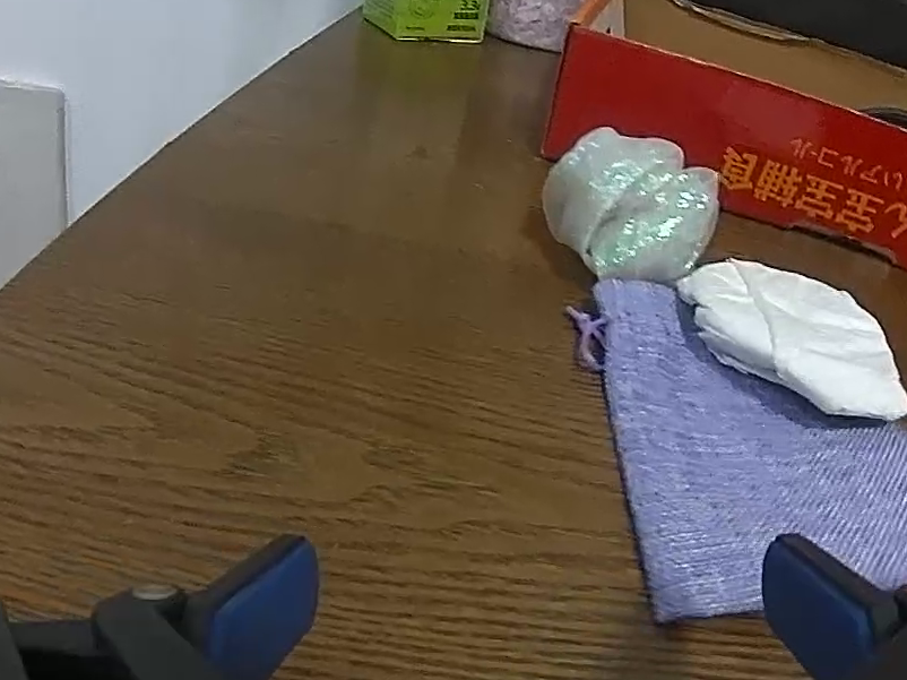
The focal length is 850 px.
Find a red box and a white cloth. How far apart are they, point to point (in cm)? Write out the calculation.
Red box: pixel (758, 104), depth ≈ 38.0 cm
White cloth: pixel (788, 328), depth ≈ 27.0 cm
Offset across the image ≈ 10.9 cm
Depth offset = 38.0 - 27.0 = 11.0 cm
Total distance = √(offset across the image² + depth offset²) = √(10.9² + 11.0²) = 15.5 cm
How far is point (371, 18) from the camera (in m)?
0.592
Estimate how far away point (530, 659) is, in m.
0.174
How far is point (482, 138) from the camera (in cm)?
42.9
